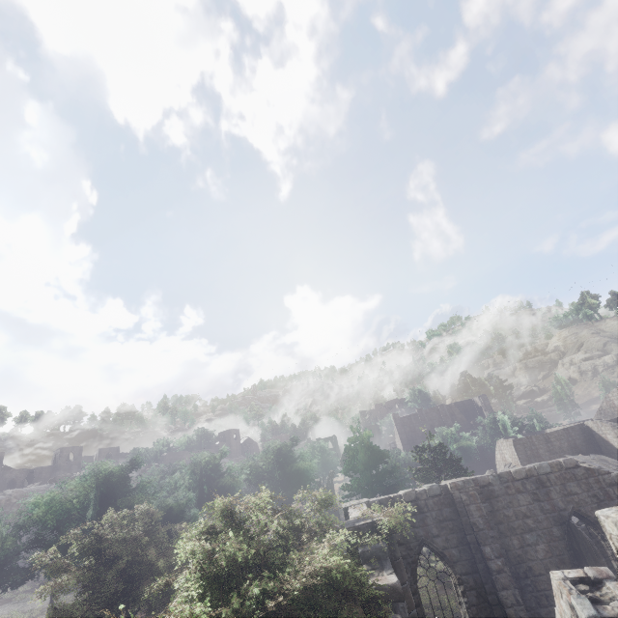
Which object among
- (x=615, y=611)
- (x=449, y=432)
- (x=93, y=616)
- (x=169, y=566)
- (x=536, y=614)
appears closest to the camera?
(x=615, y=611)

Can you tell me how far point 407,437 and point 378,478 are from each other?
35.3 meters

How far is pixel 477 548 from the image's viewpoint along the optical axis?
13.0 m

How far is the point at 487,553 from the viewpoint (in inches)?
497

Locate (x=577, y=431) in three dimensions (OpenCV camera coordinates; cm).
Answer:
(3370, 1531, 3872)

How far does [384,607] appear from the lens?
6.98m

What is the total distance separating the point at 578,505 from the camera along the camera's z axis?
44.7 feet

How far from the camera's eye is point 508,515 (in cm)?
1363

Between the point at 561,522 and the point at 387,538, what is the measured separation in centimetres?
953

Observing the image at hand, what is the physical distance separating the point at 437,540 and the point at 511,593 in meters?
2.83

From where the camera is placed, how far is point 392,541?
9.66m

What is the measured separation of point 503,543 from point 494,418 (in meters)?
46.3

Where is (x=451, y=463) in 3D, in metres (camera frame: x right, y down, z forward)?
(9.72, 10.57, 21.08)

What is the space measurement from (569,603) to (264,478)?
4116cm

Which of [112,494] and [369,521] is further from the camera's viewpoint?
[112,494]

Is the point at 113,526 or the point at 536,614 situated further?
the point at 113,526

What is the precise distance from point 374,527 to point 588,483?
37.4 feet

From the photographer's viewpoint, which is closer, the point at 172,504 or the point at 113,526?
the point at 113,526

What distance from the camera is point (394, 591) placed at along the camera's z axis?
7688 mm

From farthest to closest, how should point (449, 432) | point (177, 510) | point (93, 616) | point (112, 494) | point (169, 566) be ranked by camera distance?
point (449, 432) > point (112, 494) > point (177, 510) > point (169, 566) > point (93, 616)

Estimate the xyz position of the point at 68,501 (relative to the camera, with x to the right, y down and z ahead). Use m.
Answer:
(-22.54, 18.02, 28.91)

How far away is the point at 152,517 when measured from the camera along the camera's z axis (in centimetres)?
2189

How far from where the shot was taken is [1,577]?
85.8 ft
